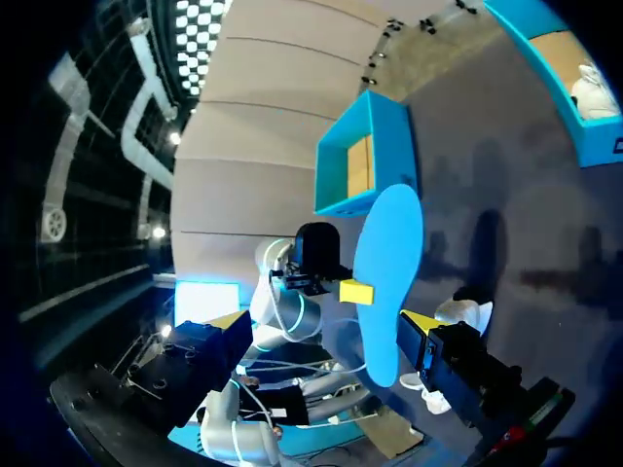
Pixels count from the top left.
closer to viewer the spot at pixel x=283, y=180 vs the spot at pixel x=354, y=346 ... the spot at pixel x=354, y=346
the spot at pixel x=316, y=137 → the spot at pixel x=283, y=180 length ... 0.6 meters
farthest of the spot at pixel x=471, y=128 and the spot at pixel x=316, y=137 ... the spot at pixel x=316, y=137
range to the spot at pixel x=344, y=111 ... 2.1 meters
